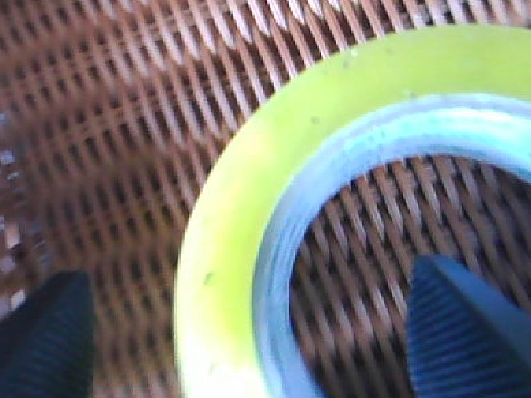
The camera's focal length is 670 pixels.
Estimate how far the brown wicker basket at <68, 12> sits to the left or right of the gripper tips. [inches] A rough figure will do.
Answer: 2 in left
